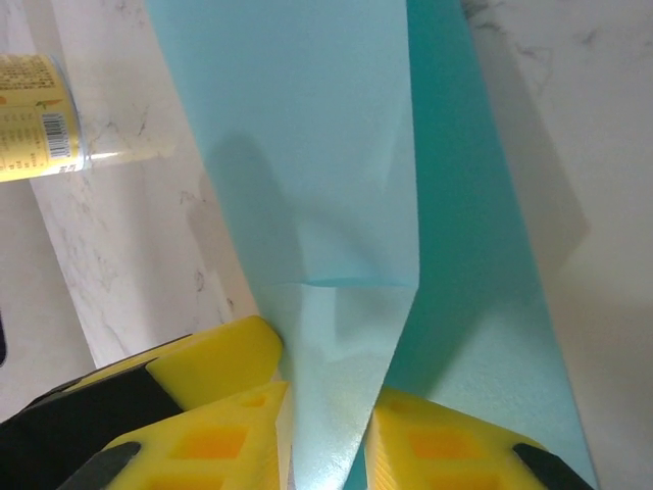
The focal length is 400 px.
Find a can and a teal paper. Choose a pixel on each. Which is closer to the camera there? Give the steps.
Can: pixel (42, 142), depth: about 23.9 cm
Teal paper: pixel (293, 89), depth: about 9.6 cm
Compare the depths: 9.6 < 23.9
Closer: teal paper
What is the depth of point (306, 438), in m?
0.138
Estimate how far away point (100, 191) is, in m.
0.259
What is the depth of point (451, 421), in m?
0.071
